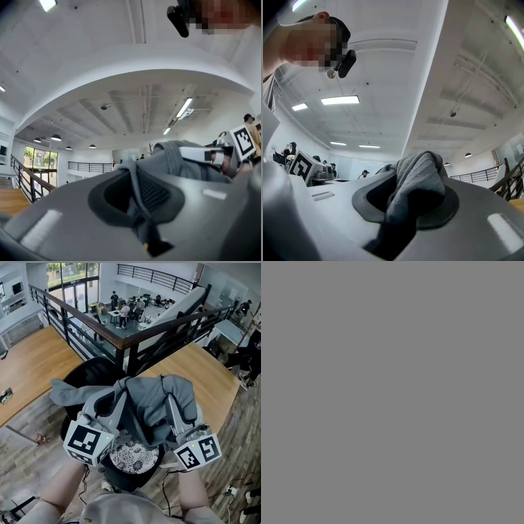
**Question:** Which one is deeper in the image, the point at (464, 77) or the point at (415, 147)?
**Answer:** the point at (415, 147)

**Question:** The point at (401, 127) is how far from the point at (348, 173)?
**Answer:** approximately 4.63 m

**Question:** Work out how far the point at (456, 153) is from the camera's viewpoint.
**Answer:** approximately 5.28 m

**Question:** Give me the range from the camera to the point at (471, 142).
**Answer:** approximately 4.00 m

